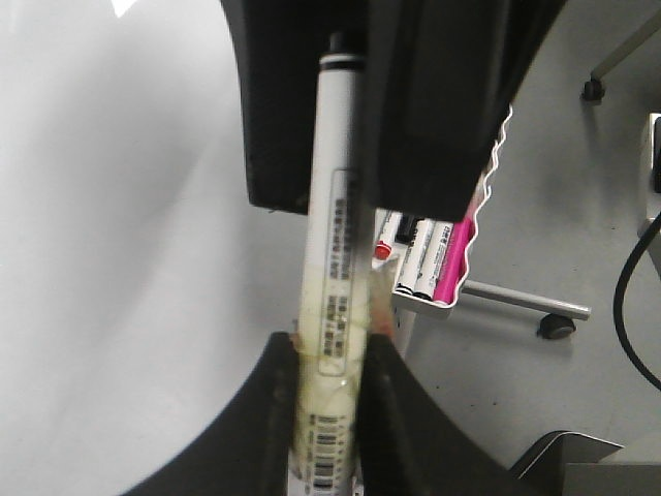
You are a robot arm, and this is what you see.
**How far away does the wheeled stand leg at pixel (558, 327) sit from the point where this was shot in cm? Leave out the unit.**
105.6

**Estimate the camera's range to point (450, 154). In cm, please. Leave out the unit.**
9.1

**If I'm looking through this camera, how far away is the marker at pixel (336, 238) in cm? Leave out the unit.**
10.2

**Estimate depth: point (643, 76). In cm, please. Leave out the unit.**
137.4

